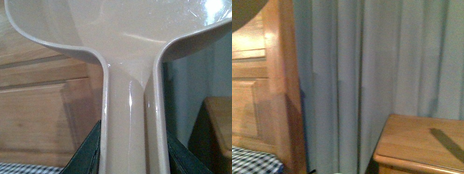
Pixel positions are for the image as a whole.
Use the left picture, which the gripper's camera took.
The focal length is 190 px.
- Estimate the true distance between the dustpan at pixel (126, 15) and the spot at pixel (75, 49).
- 10.0 cm.
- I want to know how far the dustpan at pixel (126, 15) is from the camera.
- 18.2 cm.
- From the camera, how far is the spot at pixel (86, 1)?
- 19.7 cm.
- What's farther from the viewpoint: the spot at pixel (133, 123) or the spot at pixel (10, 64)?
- The spot at pixel (10, 64).
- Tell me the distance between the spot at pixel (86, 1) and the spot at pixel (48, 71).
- 35.6 cm.
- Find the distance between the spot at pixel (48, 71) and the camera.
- 51.2 cm.
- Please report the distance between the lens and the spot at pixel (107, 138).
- 8.1 cm.
